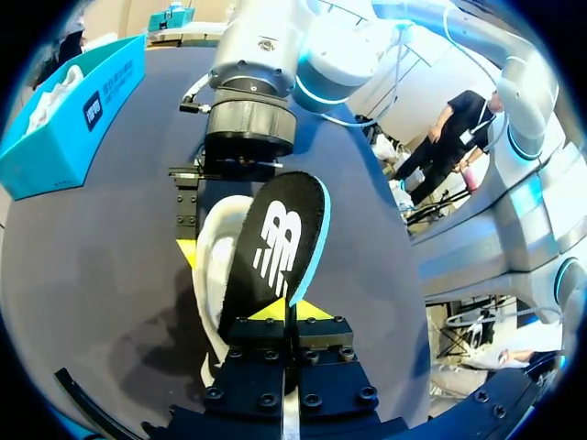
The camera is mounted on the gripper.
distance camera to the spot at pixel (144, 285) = 17.2 centimetres
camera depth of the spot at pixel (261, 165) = 17.9 centimetres
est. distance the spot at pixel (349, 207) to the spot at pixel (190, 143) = 30.6 centimetres
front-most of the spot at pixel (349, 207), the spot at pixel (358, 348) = The spot at pixel (358, 348)
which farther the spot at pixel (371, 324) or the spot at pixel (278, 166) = The spot at pixel (371, 324)
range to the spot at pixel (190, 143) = 27.1 centimetres
